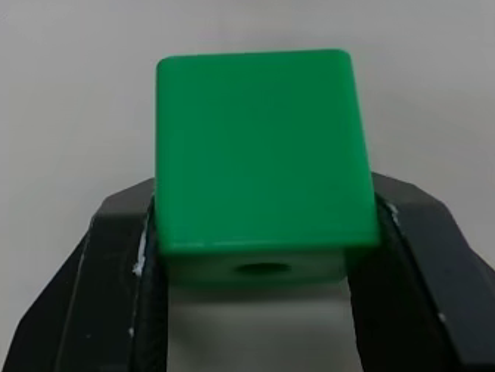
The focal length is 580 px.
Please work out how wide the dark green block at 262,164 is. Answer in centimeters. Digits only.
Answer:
2.7
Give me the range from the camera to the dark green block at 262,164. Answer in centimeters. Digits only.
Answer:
7.5
